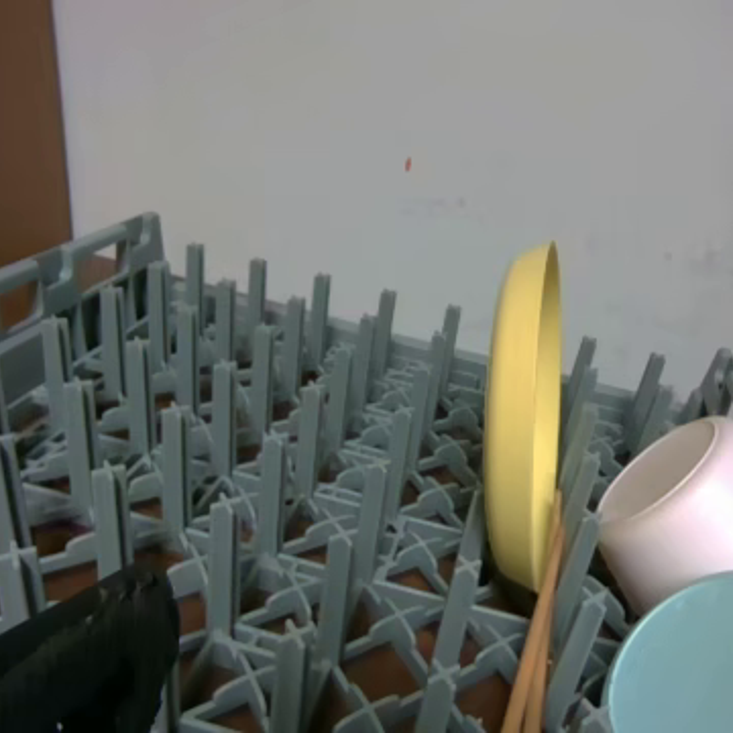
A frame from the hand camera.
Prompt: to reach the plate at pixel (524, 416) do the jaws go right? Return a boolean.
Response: True

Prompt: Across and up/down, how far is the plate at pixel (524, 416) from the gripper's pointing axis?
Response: Right 1.0 inches, down 2.6 inches.

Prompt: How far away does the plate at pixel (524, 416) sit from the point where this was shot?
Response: Approximately 10.7 inches.

